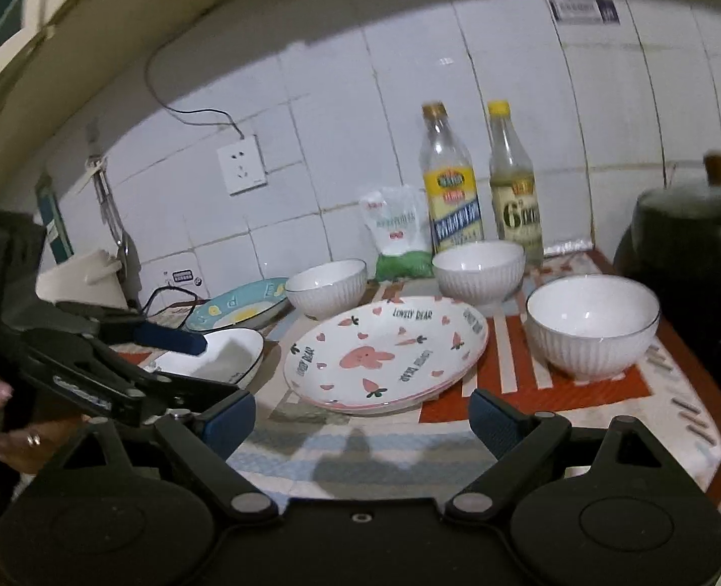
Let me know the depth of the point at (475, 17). 17.4 inches
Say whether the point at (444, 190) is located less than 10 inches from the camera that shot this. nope
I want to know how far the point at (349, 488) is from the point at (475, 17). 24.6 inches
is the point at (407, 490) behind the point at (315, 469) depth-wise nope
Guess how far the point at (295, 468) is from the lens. 10.3 inches
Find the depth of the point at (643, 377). 9.5 inches
